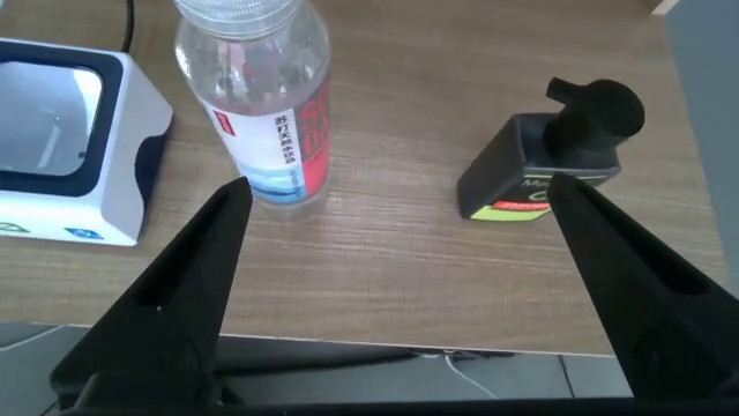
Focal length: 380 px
So is the spot at pixel <69, 68> further from the camera than 10 cm, would you say? Reply YES or NO.
Answer: YES
Depth-wise, which is further back, the spot at pixel <125, 188> or the spot at pixel <162, 169>?
Answer: The spot at pixel <162, 169>
Distance of the spot at pixel <131, 199> relative to the spot at pixel <72, 162> in centimeters? Roughly is fine.
Answer: 4 cm
Looking at this photo, what's the depth of the spot at pixel <72, 162> in centimeters? Roughly is fine.
Answer: 24 cm
